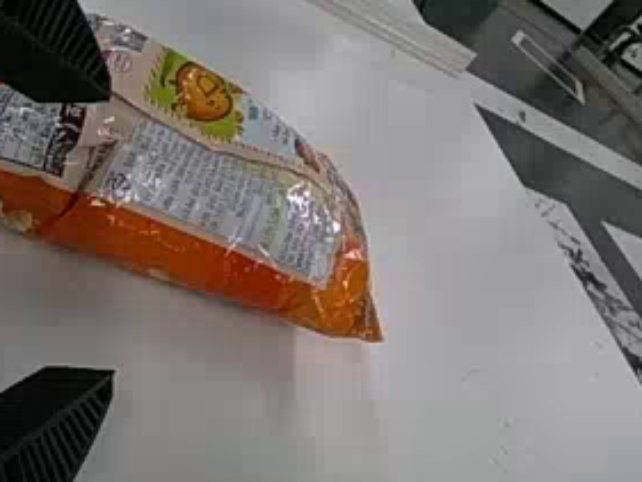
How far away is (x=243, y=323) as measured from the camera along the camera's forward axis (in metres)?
0.26

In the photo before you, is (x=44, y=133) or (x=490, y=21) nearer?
(x=44, y=133)

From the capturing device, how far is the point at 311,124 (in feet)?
1.46

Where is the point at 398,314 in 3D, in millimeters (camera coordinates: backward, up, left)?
(-339, -49, -52)

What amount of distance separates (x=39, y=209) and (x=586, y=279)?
2711 mm

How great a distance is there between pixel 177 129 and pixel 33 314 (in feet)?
0.35

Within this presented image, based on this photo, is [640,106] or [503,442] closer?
[503,442]

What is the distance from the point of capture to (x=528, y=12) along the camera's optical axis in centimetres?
847.7

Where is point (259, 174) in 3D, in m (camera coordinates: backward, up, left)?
(-0.248, 0.033, 0.031)

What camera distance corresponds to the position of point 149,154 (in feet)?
0.73

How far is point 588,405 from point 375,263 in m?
0.20

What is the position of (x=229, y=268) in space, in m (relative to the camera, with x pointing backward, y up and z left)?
(-0.230, -0.013, 0.043)

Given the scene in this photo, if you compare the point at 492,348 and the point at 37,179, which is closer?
the point at 37,179

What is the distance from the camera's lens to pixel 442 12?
5.02 meters

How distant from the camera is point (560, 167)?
3523 millimetres

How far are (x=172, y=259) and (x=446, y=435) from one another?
18.7 cm

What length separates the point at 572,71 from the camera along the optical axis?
666.2cm

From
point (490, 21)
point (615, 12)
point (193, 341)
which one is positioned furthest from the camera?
point (615, 12)

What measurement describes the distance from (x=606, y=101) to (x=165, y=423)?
7554 millimetres

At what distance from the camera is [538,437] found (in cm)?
33.4

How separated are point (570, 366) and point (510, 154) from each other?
2957 millimetres

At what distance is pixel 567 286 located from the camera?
49.7 centimetres

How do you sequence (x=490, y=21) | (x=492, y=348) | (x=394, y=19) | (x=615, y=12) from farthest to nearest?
(x=615, y=12)
(x=490, y=21)
(x=394, y=19)
(x=492, y=348)
